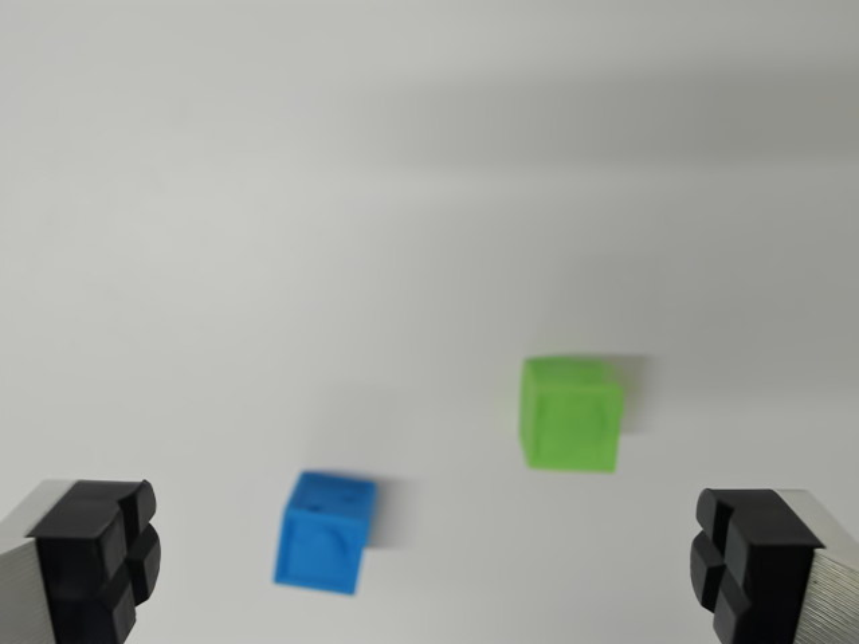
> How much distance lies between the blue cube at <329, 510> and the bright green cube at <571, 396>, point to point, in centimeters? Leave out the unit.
17.1
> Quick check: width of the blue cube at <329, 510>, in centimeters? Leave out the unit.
5.4
